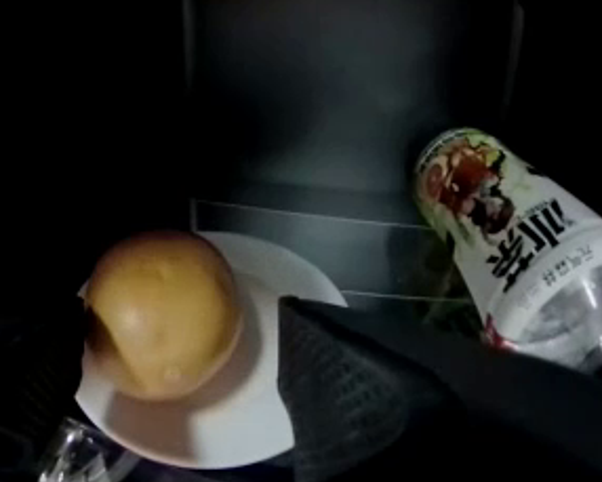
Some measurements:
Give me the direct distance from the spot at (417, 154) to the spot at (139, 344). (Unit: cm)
about 28.0 cm
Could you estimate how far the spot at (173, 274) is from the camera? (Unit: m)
about 0.102 m
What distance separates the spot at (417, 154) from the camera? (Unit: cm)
about 30.1 cm
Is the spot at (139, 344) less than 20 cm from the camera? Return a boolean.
true
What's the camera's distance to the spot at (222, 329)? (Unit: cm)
about 11.4 cm
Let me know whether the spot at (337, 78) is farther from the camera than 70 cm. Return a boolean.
false
